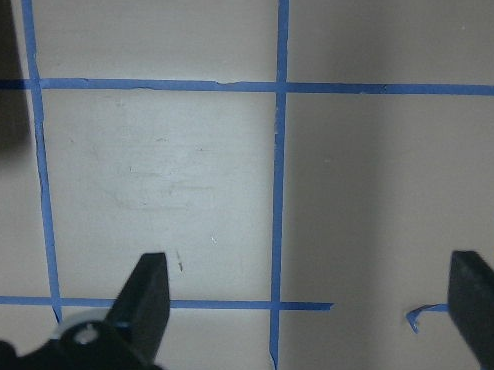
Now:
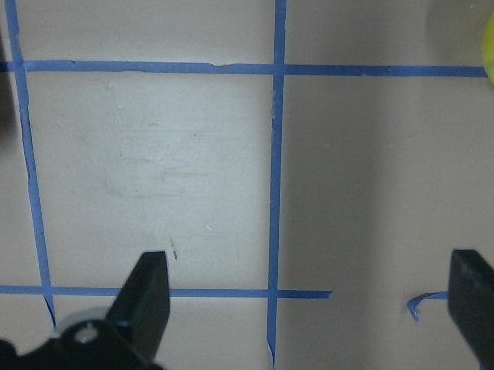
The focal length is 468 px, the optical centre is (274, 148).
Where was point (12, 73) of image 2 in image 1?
[28, 90]
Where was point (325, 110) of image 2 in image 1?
[325, 126]
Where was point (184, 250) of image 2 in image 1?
[189, 262]
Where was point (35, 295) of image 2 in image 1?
[44, 306]
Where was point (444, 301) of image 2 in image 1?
[443, 313]
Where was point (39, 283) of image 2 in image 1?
[48, 294]
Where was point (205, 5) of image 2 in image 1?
[212, 27]
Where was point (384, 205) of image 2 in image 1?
[383, 218]
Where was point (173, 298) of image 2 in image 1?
[177, 309]
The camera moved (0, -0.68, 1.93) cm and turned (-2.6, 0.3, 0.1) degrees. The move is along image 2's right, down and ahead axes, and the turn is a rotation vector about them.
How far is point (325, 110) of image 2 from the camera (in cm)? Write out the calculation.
Match in image 1: (325, 126)
Lens distortion: small
With the camera's turn undone = (325, 126) rotated by (2.6, -0.3, -0.1) degrees = (323, 105)
Disparity in y = 105 - 110 = -5 px, too small to triangulate
Estimated depth: about 43.8 cm
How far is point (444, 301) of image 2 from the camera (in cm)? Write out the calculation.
Match in image 1: (443, 313)
Lens distortion: small
With the camera's turn undone = (443, 313) rotated by (2.6, -0.3, -0.1) degrees = (438, 289)
Disparity in y = 289 - 301 = -12 px
Pixels from centre = 289 - 148 = 141 px
Depth = (focal length * move down - pixels from centre * move ahead) / disparity = (468 * (-0.68) - 141 * 1.93) / (-12) = (-318.24 - 272.13) / (-12) = -590.37 / (-12) = 49.2 cm
